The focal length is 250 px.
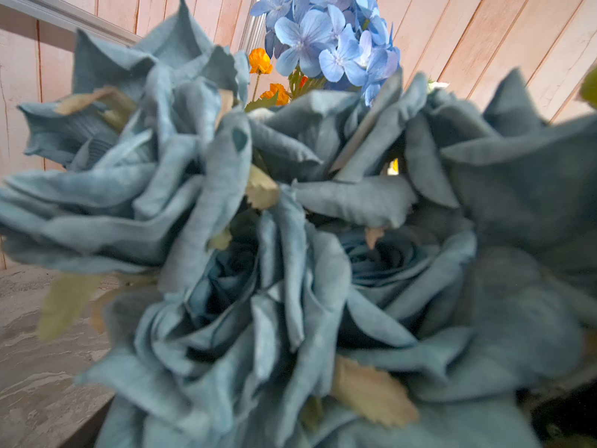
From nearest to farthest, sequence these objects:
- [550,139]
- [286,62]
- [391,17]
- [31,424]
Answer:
[550,139]
[286,62]
[31,424]
[391,17]

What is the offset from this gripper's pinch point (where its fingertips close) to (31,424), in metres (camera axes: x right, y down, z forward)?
(-0.287, 0.155, 0.150)

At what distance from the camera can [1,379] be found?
258mm

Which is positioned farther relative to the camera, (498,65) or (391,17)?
(391,17)

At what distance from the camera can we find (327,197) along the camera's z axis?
0.074 meters

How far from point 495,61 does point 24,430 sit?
890mm

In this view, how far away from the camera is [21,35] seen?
0.307 metres

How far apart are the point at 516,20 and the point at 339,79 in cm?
53.8

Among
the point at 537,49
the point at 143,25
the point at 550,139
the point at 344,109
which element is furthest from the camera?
the point at 537,49

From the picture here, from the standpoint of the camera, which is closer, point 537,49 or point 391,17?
point 537,49

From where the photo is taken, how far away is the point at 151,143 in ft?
0.207

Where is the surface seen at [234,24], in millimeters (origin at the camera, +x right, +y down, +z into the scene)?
(-159, -450, 606)

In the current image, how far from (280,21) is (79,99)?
180 mm

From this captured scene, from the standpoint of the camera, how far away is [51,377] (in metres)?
0.283

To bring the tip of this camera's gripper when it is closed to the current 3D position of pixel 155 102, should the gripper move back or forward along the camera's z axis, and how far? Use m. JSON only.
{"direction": "back", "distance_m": 0.028}

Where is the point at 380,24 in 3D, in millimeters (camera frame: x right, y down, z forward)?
(67, -156, 225)

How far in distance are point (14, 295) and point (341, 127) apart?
537 millimetres

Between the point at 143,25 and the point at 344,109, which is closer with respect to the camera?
the point at 344,109

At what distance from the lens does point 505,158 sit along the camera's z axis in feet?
0.202

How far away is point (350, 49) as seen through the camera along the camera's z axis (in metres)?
0.209

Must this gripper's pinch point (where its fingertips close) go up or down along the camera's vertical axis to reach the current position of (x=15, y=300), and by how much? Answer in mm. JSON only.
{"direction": "down", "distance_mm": 55}

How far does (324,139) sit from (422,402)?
0.228 ft

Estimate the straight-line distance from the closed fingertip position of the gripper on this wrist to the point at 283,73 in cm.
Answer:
20.5

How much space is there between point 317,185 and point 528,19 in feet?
2.217

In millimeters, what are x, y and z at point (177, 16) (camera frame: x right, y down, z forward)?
(-42, -66, 83)

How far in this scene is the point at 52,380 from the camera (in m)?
0.280

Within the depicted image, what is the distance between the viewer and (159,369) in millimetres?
64
